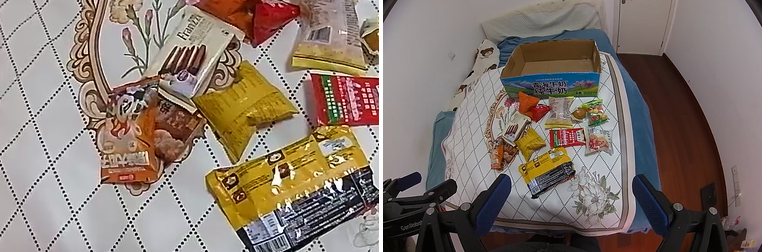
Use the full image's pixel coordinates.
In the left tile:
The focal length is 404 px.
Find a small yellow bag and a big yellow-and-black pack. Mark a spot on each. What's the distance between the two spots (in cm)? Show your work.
Small yellow bag: at (245, 109), depth ≈ 64.4 cm
Big yellow-and-black pack: at (291, 196), depth ≈ 60.5 cm
Gap across the image ≈ 15.3 cm
Depth gap = 64.4 - 60.5 = 3.9 cm
Distance = √(gap across the image² + depth gap²) = √(15.3² + 3.9²) = 15.8 cm
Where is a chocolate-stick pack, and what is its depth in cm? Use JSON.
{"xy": [193, 53], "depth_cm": 68.2}
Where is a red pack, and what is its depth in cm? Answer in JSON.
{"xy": [353, 100], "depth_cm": 64.4}
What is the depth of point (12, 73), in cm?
71.0
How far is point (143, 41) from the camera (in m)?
0.71
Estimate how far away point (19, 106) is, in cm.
68.9
